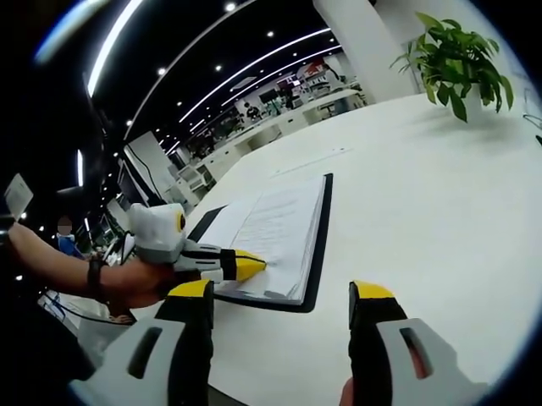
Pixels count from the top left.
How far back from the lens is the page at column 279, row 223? Maybe 34.4 cm.
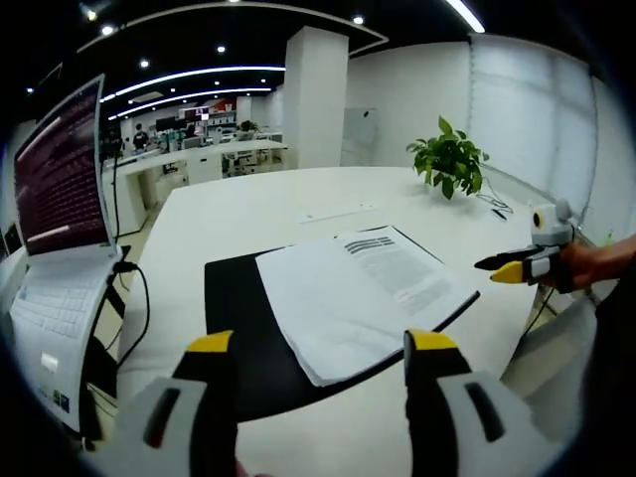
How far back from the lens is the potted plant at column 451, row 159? Maybe 75.1 cm.
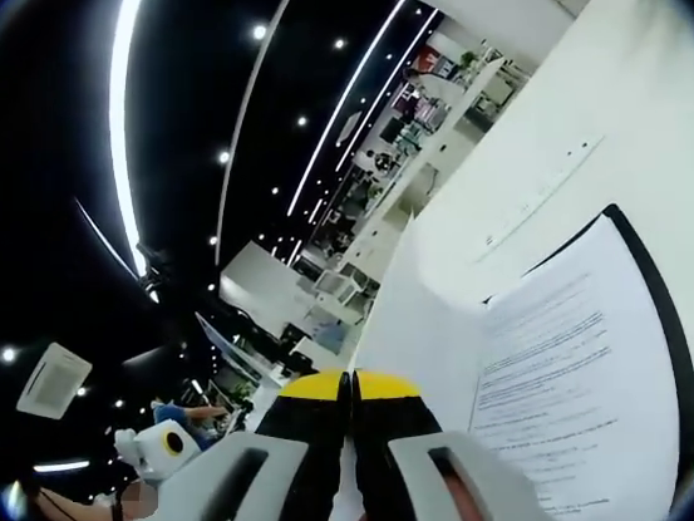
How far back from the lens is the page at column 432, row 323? Maybe 42.0 cm.
